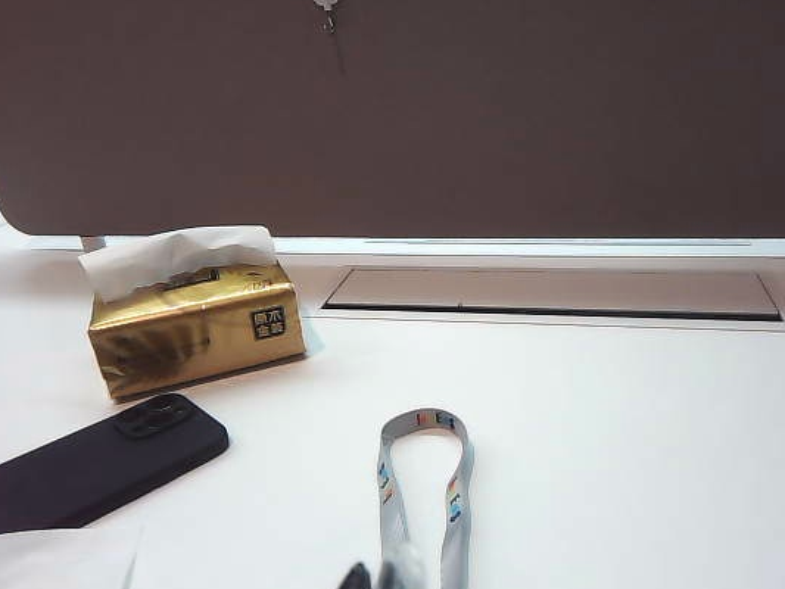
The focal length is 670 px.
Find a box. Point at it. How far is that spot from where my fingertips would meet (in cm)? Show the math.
Where the fingertips would meet: at (377, 575), depth: about 9.6 cm
Box: at (217, 320), depth: about 46.5 cm
Ahead = object depth - fingertip depth = 46.5 - 9.6 = 36.9 cm
Right of the fingertips: about -14.5 cm
Down from the fingertips: about -3.3 cm
Total distance = sqrt(ahead^2 + right^2 + down^2) = sqrt(36.9^2 + (-14.5)^2 + (-3.3)^2) = 39.8 cm
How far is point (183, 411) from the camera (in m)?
0.425
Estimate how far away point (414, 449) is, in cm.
39.2
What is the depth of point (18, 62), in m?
0.662
